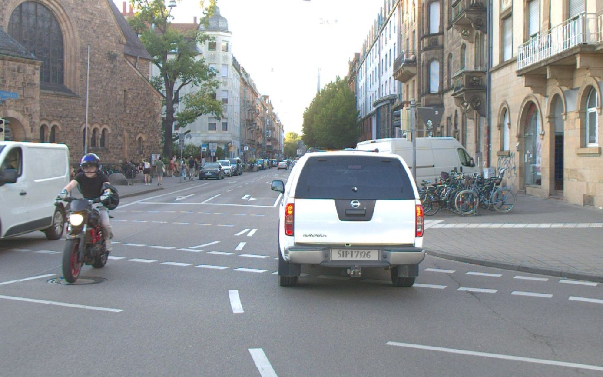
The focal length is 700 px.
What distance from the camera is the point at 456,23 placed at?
36.0m

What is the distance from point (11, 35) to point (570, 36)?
39669 millimetres

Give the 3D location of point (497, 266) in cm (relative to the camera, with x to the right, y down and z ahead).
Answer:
(318, 120, 1131)

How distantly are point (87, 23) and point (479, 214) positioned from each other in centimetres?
4194

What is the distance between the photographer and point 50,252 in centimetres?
1274

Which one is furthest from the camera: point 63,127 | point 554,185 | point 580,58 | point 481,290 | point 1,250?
point 63,127

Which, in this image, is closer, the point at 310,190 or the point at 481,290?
the point at 310,190

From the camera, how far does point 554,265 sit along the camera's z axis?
10.9 metres

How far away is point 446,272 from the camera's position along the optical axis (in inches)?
418

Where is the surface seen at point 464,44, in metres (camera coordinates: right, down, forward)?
(9.12, -7.68, 38.81)

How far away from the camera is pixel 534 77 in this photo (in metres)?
25.1

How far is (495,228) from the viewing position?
1664cm

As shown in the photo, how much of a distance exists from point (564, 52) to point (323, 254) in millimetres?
15622

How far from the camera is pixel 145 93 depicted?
61.8 metres

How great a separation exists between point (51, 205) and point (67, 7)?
4122cm

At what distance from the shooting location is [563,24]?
20829 millimetres

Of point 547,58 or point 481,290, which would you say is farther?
point 547,58

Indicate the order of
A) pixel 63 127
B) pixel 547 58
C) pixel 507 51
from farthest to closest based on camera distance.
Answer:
pixel 63 127 > pixel 507 51 > pixel 547 58

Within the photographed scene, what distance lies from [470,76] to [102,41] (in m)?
32.6

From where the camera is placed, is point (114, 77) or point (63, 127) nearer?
point (63, 127)

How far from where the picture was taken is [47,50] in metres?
51.1

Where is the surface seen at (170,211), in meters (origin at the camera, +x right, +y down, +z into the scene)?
(-4.44, 0.74, 23.96)

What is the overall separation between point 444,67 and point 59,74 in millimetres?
28208
